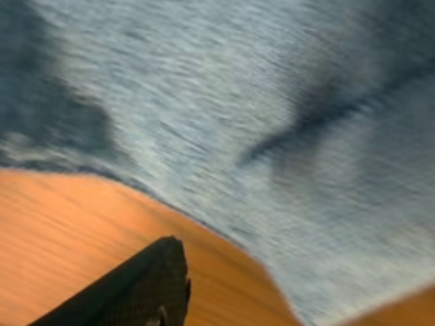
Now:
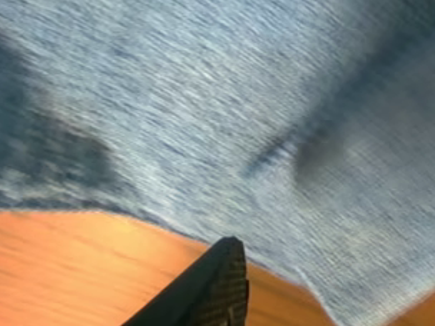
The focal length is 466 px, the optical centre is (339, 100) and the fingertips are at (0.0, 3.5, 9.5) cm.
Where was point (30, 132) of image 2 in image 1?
[37, 97]
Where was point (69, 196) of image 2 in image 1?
[66, 161]
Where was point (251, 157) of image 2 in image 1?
[245, 149]
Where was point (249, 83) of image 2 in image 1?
[253, 82]
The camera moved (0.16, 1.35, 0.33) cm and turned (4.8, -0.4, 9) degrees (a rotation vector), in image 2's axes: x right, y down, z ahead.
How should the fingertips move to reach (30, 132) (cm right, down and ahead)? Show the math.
In image 1: (37, 97)
Lens distortion: small
With the camera's turn undone = (37, 97) rotated by (-4.8, 0.4, -9) degrees = (46, 183)
Parallax in y = 183 - 132 = 51 px
Pixels from centre = 183 - 100 = 83 px
Depth = (focal length * move down - pixels from centre * move ahead) / parallax = (466 * 1.35 - 83 * 0.33) / 51 = (629.1 - 27.39) / 51 = 601.71 / 51 = 11.8 cm
Right of the camera = (x - centre x) * depth / focal length = (30 - 339) * 11.8 / 466 = -7.8 cm
Down from the camera = (y - centre y) * depth / focal length = (132 - 100) * 11.8 / 466 = 0.8 cm
Offset = (right, down, depth) - fingertips = (-7.8, 0.8, 11.8) - (0.0, 3.5, 9.5) = (-7.8, -2.7, 2.3) cm
Between the fingers? no
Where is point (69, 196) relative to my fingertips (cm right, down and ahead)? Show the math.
In image 1: (66, 161)
Lens distortion: small
With the camera's turn undone = (66, 161) rotated by (-4.8, 0.4, -9) degrees = (81, 243)
Parallax in y = 243 - 196 = 47 px
Pixels from centre = 243 - 100 = 143 px
Depth = (focal length * move down - pixels from centre * move ahead) / parallax = (466 * 1.35 - 143 * 0.33) / 47 = (629.1 - 47.19) / 47 = 581.91 / 47 = 12.4 cm
Right of the camera = (x - centre x) * depth / focal length = (69 - 339) * 12.4 / 466 = -7.2 cm
Down from the camera = (y - centre y) * depth / focal length = (196 - 100) * 12.4 / 466 = 2.6 cm
Offset = (right, down, depth) - fingertips = (-7.2, 2.6, 12.4) - (0.0, 3.5, 9.5) = (-7.2, -0.9, 2.9) cm
Between the fingers? no
